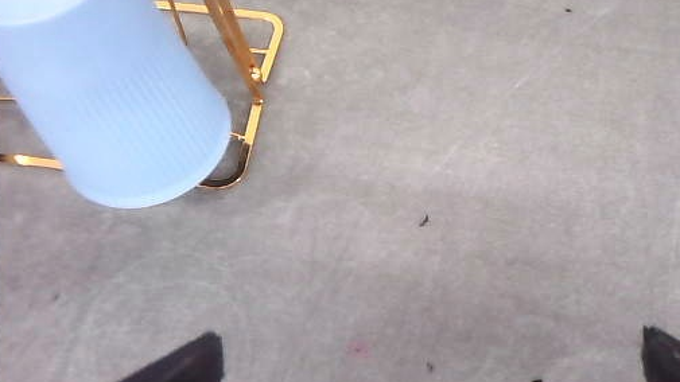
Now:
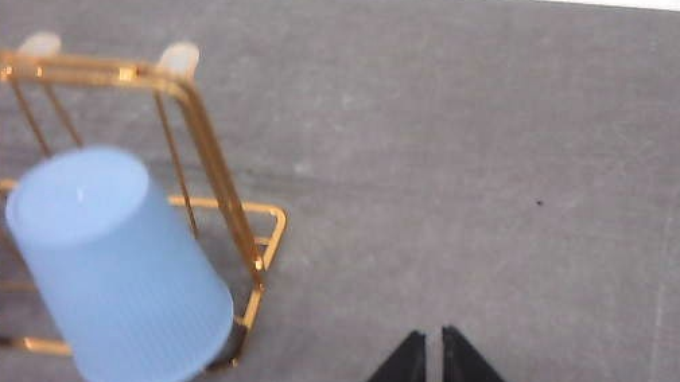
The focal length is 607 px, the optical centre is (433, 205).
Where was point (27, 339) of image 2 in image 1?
[18, 156]
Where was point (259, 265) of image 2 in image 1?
[256, 77]
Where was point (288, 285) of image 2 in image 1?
[290, 100]
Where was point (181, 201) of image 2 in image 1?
[165, 5]
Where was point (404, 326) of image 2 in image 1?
[416, 144]
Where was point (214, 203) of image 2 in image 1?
[203, 8]
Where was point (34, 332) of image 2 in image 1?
[23, 149]
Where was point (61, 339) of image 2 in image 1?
[51, 155]
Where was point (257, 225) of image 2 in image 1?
[252, 33]
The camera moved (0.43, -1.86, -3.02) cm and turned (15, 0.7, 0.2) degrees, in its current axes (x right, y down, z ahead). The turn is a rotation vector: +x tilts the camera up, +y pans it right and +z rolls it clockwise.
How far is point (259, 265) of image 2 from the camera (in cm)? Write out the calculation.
Same point in image 1: (256, 77)
Lens distortion: small
With the camera's turn undone = (256, 77) rotated by (-15, -0.7, -0.2) degrees = (251, 238)
Shift in y = 238 - 265 = -27 px
Pixels from centre = 238 - 205 = 33 px
Depth = (focal length · move down - pixels from centre · move ahead) / shift = (607 · (-1.86) - 33 · (-3.02)) / (-27) = (-1129.02 - (-99.66)) / (-27) = -1029.36 / (-27) = 38.1 cm
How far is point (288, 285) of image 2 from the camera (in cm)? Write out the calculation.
Same point in image 1: (290, 100)
Lens distortion: small
With the camera's turn undone = (290, 100) rotated by (-15, -0.7, -0.2) degrees = (284, 261)
Shift in y = 261 - 285 = -24 px
Pixels from centre = 261 - 205 = 56 px
Depth = (focal length · move down - pixels from centre · move ahead) / shift = (607 · (-1.86) - 56 · (-3.02)) / (-24) = (-1129.02 - (-169.12)) / (-24) = -959.9 / (-24) = 40.0 cm
